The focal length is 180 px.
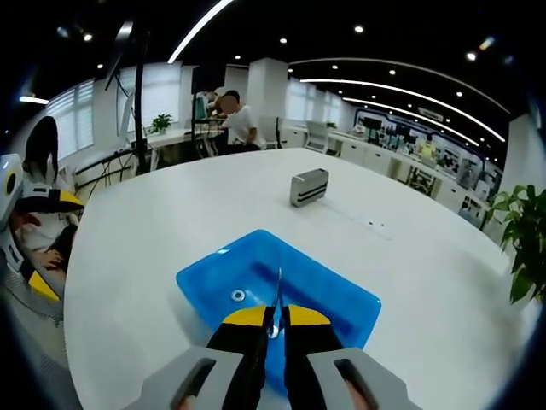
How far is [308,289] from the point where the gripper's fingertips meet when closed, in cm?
8.1

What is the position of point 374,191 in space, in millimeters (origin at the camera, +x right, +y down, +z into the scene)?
(339, -90, 547)

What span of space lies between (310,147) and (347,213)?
9.454 feet

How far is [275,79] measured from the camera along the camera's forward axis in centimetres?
354.9

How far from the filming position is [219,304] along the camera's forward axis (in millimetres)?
181

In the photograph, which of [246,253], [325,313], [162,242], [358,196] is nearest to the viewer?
[325,313]

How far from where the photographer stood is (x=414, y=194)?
0.604 metres

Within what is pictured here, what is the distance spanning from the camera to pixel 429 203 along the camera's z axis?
1.784ft

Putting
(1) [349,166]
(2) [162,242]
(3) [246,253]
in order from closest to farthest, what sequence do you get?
(3) [246,253] < (2) [162,242] < (1) [349,166]

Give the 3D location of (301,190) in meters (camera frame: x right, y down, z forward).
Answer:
(0.057, -0.059, 0.376)

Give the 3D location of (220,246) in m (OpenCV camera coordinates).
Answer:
(-0.085, 0.044, 0.272)

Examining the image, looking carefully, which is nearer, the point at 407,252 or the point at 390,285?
the point at 390,285

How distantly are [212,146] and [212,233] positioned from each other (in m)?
2.307

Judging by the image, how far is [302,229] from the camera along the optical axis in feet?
1.087

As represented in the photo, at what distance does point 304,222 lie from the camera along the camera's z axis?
351 mm

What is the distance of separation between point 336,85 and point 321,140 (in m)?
3.954

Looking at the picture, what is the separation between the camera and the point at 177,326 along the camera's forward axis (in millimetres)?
151

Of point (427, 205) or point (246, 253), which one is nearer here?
point (246, 253)

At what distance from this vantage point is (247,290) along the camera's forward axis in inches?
8.07

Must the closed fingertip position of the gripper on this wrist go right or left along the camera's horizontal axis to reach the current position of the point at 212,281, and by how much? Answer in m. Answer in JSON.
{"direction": "left", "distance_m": 0.074}

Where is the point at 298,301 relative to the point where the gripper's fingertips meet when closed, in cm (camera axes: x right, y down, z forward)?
(2.3, 3.6, 7.0)

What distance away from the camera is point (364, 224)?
365 mm

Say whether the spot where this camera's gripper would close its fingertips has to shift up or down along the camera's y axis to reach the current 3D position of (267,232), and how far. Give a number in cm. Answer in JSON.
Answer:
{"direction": "up", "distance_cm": 4.4}

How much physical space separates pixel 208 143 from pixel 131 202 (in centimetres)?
210.1

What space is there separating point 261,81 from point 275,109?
87.2 cm

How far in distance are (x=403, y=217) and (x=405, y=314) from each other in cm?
33.1
